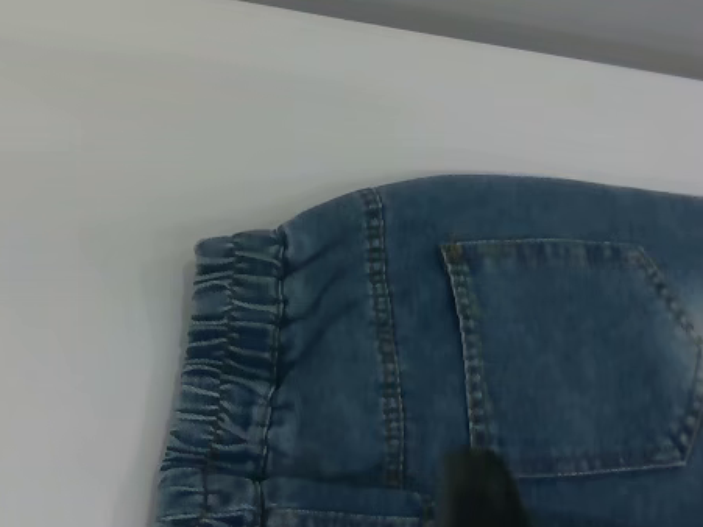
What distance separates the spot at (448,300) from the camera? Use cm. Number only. 47.4
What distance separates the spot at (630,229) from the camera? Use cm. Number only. 52.6
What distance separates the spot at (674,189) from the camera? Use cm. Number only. 56.2
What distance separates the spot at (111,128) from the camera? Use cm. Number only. 48.9
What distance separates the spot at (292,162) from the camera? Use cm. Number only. 50.7
